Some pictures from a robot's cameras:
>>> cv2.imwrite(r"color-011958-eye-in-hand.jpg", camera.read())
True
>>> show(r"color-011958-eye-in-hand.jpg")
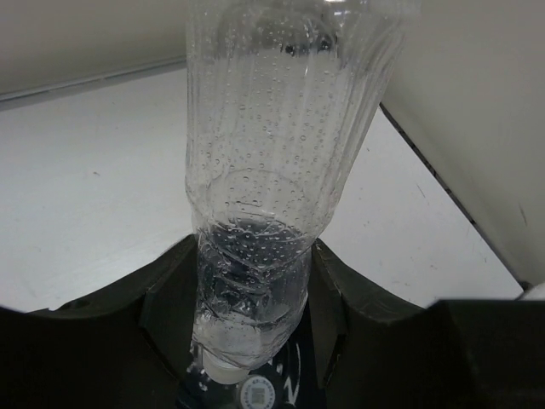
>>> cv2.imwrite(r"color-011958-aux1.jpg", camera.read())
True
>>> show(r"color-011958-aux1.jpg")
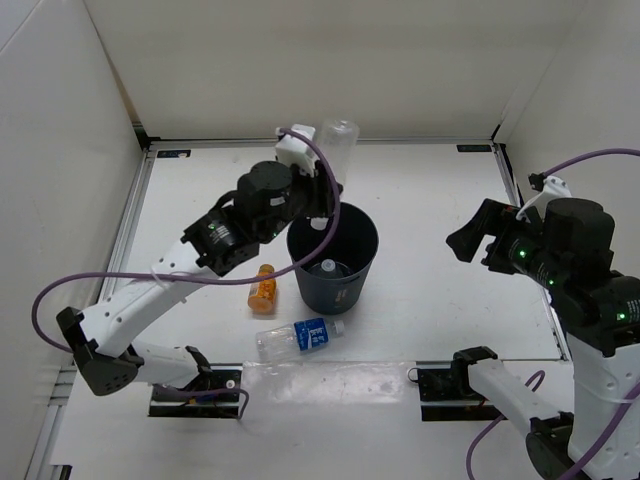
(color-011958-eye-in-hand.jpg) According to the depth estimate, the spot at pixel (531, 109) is 579 mm from the camera.
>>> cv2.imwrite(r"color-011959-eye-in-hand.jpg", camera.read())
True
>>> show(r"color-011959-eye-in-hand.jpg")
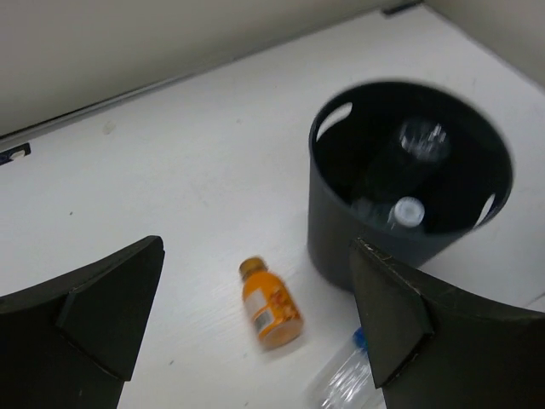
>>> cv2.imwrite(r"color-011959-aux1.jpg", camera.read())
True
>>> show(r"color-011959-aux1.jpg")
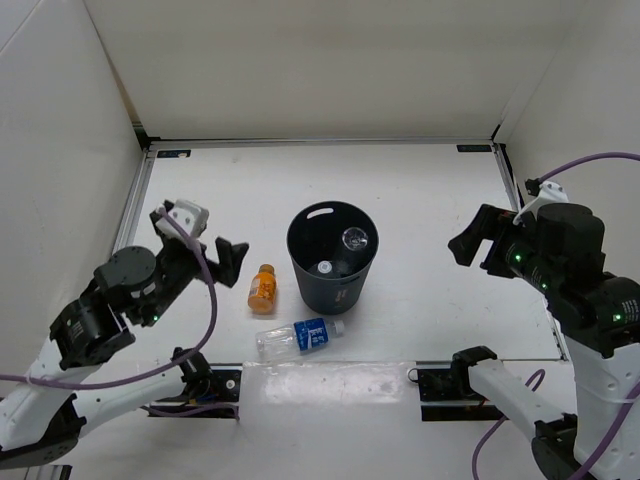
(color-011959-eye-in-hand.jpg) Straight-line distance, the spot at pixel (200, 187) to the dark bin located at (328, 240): 295 mm.
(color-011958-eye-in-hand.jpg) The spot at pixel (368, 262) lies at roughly 575 mm from the camera.
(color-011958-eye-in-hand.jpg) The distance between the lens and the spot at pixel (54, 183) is 512 mm.
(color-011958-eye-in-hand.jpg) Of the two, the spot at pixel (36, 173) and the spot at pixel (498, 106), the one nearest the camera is the spot at pixel (36, 173).
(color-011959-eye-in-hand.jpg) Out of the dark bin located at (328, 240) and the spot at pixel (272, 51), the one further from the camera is the spot at pixel (272, 51).
